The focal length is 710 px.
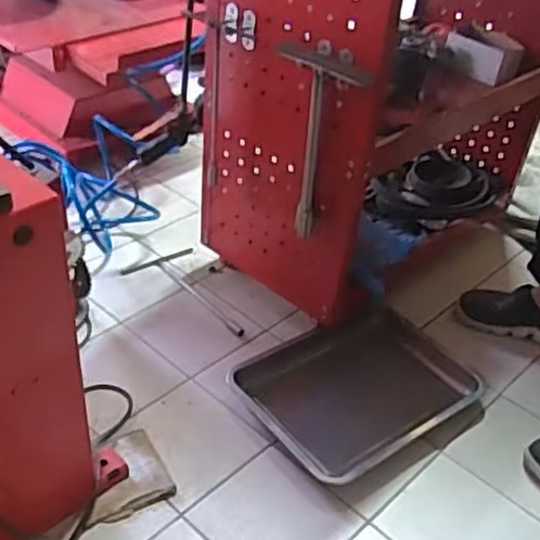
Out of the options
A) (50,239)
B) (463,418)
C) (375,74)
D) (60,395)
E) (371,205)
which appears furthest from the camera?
(371,205)

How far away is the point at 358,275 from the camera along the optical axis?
137.7cm

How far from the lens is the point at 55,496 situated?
3.162 feet

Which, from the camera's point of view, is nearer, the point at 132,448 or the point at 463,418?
the point at 132,448

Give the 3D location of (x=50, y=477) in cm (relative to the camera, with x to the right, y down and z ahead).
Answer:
(-30.2, 28.5, 94.3)

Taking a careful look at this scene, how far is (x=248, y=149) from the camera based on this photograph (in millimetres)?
1359

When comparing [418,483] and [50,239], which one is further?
[418,483]

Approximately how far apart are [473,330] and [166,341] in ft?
2.180

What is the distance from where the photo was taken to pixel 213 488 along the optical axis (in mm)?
1098

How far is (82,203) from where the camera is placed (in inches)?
63.16

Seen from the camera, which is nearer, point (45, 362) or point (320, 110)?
point (45, 362)

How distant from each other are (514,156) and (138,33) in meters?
1.015

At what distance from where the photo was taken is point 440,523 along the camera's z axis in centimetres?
110.0

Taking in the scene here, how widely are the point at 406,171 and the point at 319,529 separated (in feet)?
3.347

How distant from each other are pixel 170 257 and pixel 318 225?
485 millimetres

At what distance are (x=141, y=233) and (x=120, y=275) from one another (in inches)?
8.09

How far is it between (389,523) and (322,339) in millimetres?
388

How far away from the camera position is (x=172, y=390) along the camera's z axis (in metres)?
1.277

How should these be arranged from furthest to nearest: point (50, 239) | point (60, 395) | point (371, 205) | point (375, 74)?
point (371, 205)
point (375, 74)
point (60, 395)
point (50, 239)

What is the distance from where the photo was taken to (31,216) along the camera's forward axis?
737mm

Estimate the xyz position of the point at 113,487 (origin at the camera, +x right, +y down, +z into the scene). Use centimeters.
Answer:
(-24.6, 34.2, 108.0)

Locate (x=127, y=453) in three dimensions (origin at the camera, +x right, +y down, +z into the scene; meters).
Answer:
(-0.235, 0.303, 1.136)

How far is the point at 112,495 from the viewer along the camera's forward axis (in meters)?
1.070
